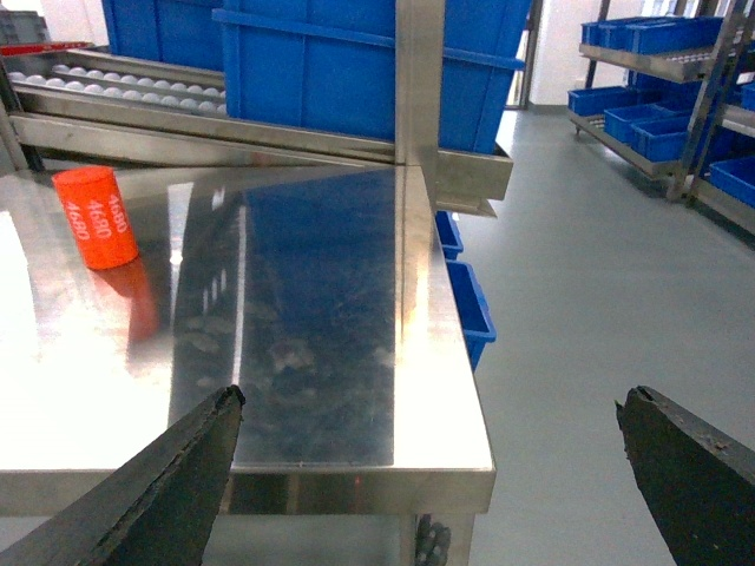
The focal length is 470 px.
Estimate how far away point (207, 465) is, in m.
0.09
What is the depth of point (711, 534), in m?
0.08
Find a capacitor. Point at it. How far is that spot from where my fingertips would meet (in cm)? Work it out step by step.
Where the fingertips would meet: at (427, 400), depth ≈ 10.1 cm
Capacitor: at (98, 217), depth ≈ 40.9 cm
Forward = object depth − fingertip depth = 40.9 − 10.1 = 30.8 cm
Right of the fingertips ≈ -25.9 cm
Down from the fingertips ≈ -8.9 cm
Total distance = √(forward² + right² + down²) = √(30.8² + (-25.9)² + (-8.9)²) = 41.2 cm
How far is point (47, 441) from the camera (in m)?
0.26
